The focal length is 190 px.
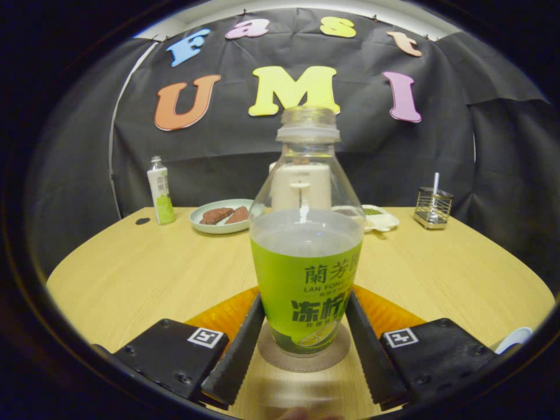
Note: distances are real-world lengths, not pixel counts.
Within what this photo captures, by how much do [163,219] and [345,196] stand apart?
1.725ft

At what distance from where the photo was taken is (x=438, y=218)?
348mm

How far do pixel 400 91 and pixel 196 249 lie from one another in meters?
0.918

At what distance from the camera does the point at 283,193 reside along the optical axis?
8.7 cm

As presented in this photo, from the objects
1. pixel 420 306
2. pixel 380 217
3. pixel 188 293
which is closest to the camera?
pixel 420 306

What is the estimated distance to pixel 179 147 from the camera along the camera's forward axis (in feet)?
1.992

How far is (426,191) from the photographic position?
37.6cm

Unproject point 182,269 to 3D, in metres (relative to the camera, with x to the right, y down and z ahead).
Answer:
(-0.166, 0.109, 0.266)

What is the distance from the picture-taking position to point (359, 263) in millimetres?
269

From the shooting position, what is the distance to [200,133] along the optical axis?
0.594 metres

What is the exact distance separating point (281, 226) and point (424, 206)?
1.617 feet

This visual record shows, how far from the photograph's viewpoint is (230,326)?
83mm

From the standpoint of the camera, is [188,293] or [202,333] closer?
[202,333]

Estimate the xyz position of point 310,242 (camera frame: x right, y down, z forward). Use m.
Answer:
(0.013, 0.016, 0.078)

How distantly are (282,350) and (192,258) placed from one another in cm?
24.5

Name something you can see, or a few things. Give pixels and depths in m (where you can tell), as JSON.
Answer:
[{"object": "bottle", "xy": [305, 245], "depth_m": 0.078}, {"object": "wooden table", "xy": [133, 280]}, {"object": "orange mat", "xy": [221, 315], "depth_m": 0.093}, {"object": "wire holder", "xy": [433, 207]}, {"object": "plate", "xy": [222, 228], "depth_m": 0.388}, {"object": "round brown coaster", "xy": [304, 363]}]

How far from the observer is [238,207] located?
0.556 metres

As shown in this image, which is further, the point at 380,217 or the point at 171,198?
the point at 171,198
